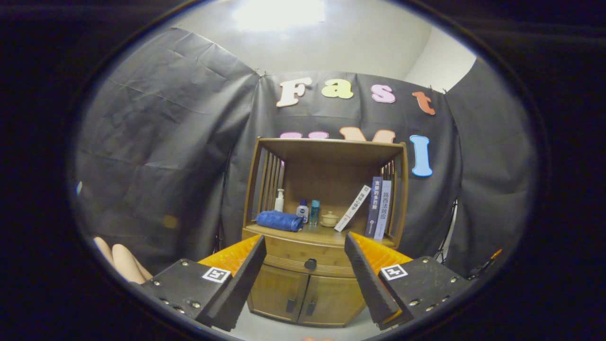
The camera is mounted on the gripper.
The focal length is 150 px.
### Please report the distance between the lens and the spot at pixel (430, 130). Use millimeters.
857mm

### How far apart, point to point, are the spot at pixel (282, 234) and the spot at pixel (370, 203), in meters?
0.358m

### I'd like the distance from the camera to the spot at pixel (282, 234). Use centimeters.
51.0cm

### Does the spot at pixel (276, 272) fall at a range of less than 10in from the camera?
No

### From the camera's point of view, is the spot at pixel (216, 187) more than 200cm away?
No

